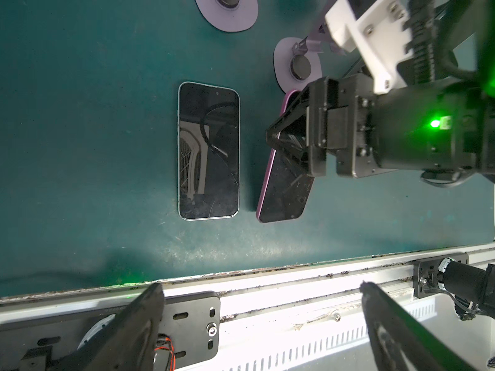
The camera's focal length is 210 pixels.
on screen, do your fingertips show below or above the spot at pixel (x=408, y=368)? above
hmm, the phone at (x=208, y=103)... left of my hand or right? left
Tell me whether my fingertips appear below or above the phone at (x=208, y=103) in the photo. below
